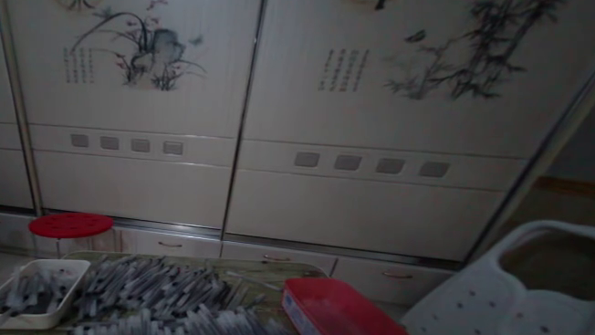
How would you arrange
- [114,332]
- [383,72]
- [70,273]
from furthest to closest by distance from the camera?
1. [383,72]
2. [70,273]
3. [114,332]

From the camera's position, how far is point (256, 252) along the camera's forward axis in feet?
4.24

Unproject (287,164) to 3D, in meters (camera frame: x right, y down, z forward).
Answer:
(-0.046, -0.014, 1.250)

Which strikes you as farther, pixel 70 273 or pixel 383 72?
pixel 383 72

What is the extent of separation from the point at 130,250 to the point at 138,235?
0.396 feet

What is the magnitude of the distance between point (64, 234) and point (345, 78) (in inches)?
49.97

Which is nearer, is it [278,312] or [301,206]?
[278,312]

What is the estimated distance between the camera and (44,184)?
1221mm

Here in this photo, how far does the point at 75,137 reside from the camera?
3.888 feet

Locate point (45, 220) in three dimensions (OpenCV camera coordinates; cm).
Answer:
(-102.2, 25.1, 94.7)

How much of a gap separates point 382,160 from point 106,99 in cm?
114.1

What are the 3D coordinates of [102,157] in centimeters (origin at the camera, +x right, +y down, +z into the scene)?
(-88.0, -9.4, 121.2)

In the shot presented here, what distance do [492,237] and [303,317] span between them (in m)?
1.21

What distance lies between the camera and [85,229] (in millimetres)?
955

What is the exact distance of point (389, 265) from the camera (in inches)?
56.10

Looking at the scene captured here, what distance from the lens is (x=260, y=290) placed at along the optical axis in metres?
0.60

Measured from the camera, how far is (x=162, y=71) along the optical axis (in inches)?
45.62

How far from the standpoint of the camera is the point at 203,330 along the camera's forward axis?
38.6 cm

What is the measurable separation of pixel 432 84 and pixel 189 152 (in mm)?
862

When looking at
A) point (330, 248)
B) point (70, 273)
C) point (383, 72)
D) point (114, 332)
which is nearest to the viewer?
point (114, 332)

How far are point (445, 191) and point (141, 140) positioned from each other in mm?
1249

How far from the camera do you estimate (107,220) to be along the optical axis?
1.06 metres
